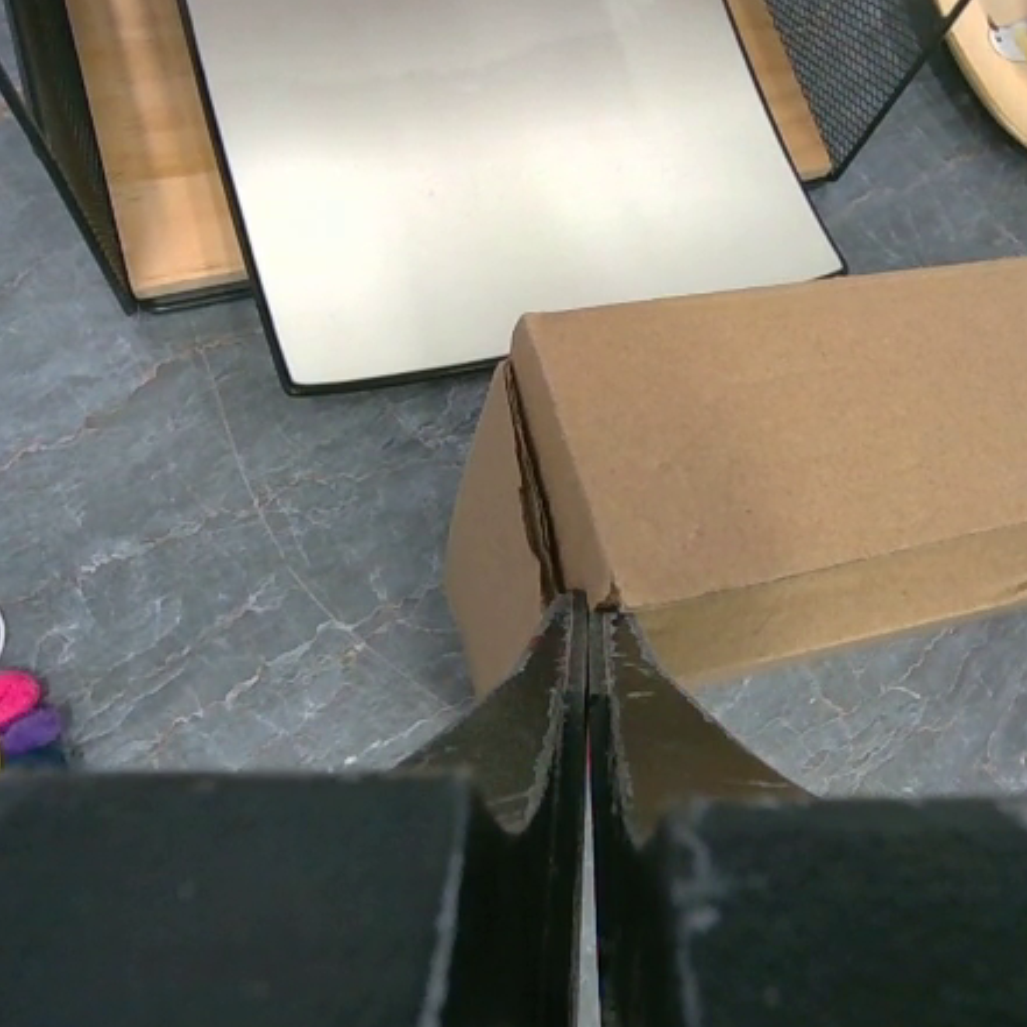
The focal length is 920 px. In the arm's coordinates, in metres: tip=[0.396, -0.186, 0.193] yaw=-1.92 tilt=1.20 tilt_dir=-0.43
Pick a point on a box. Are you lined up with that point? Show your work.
Box: pixel (937, 438)
Where the gripper would land if lowered vertically: (496, 713)
Gap right in the picture ≈ 0.061 m
Gap up in the picture ≈ 0.032 m
Picture right, in the arm's axes = (cos(yaw), sin(yaw)) = (cos(-1.92), sin(-1.92)) = (-0.342, -0.940)
Picture up, in the arm's axes = (-sin(yaw), cos(yaw)) = (0.940, -0.342)
Move = gap right · picture right + gap up · picture up = 0.061 · (-0.342, -0.940) + 0.032 · (0.940, -0.342) = (0.009, -0.068) m
New position = tip + move = (0.396, -0.186) + (0.009, -0.068) = (0.405, -0.254) m
Length of the move = √(0.009² + (-0.068)²) = 0.069 m
Lined up (within 0.02 m)? 0.069 ≥ 0.02, so no
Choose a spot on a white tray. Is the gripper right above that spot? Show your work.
White tray: pixel (492, 152)
Where the gripper would land if lowered vertically: (496, 713)
Gap right in the picture ≈ -0.011 m
Gap up in the picture ≈ 0.206 m
Picture right, in the arm's axes = (cos(yaw), sin(yaw)) = (cos(-1.92), sin(-1.92)) = (-0.342, -0.940)
Picture up, in the arm's axes = (-sin(yaw), cos(yaw)) = (0.940, -0.342)
Move = gap right · picture right + gap up · picture up = -0.011 · (-0.342, -0.940) + 0.206 · (0.940, -0.342) = (0.197, -0.060) m
New position = tip + move = (0.396, -0.186) + (0.197, -0.060) = (0.593, -0.246) m
Length of the move = √(0.197² + (-0.060)²) = 0.206 m
Lined up (within 0.02 m)? 0.206 ≥ 0.02, so no
